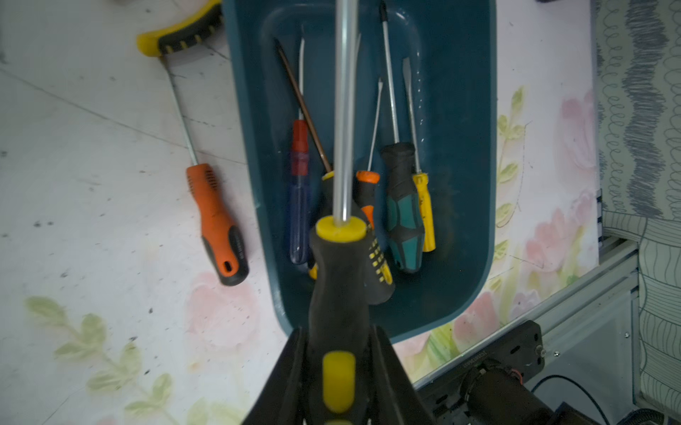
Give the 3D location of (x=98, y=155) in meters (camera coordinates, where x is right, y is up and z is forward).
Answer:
(-0.153, 0.032, 0.153)

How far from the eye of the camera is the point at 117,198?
160mm

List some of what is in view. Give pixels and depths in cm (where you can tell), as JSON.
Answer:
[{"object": "screwdriver", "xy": [341, 280]}, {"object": "storage box", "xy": [468, 184], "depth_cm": 19.7}]

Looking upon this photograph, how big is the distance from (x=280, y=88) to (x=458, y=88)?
137 millimetres

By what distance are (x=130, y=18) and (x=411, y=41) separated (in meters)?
0.194

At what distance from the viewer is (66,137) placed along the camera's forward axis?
0.148 m

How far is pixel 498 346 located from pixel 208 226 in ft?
1.089

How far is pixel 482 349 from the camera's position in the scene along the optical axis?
0.281 meters

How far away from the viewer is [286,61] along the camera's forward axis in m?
0.166

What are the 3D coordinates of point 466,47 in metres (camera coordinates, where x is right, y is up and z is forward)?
(0.095, 0.111, 0.175)

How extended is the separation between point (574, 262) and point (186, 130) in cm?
44.3

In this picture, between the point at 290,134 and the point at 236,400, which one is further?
the point at 236,400

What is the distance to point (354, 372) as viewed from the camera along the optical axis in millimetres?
64

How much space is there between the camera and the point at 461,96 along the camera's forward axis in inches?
7.40

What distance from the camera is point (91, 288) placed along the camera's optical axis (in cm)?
16.4

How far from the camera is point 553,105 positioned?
251mm

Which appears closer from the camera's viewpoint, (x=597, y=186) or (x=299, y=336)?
(x=299, y=336)

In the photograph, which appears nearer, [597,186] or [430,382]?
[430,382]
